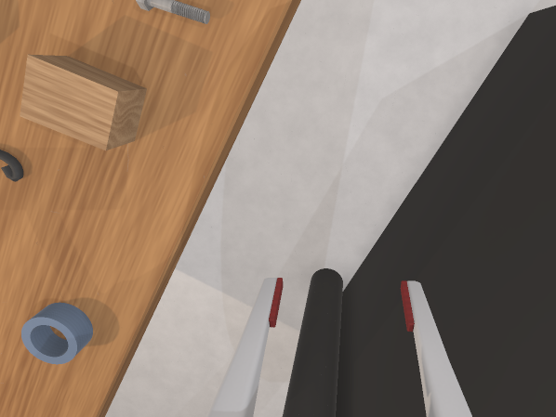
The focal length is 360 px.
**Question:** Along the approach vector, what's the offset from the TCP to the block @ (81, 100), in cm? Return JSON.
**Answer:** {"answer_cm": 10.2}

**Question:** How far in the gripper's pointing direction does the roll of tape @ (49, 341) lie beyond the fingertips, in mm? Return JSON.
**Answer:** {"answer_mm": 73}

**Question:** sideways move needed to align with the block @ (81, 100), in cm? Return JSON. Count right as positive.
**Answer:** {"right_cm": -16.1}

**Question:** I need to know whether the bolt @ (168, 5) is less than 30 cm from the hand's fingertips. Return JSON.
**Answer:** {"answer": true}

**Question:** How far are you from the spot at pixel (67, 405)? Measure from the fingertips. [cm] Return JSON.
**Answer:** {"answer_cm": 36.2}

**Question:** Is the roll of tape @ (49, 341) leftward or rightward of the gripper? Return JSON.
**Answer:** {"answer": "left"}

